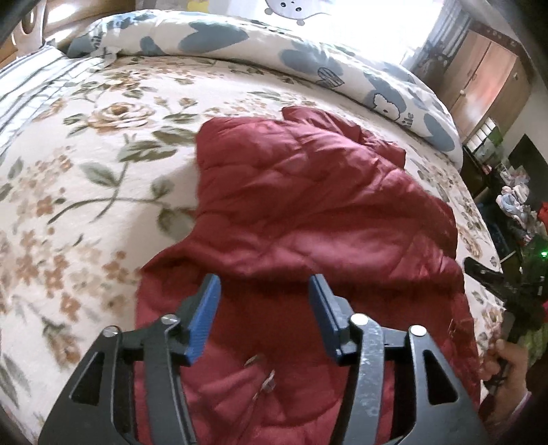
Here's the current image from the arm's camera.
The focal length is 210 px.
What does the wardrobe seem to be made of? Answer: It seems to be made of wood.
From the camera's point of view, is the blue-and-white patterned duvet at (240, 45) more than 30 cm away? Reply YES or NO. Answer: YES
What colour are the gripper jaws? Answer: They are black.
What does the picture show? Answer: A dark red garment lies partly folded on a floral bed sheet, with a patterned blue-and-white bedcover behind it and black gripper jaws in front.
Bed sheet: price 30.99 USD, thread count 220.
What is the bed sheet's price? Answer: The bed sheet's price is 30.99 USD.
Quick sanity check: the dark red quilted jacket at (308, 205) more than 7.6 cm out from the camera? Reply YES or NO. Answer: YES
